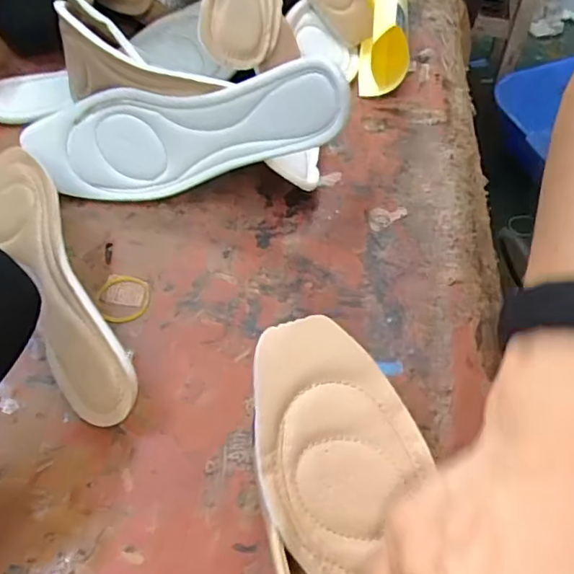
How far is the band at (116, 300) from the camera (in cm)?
35.7
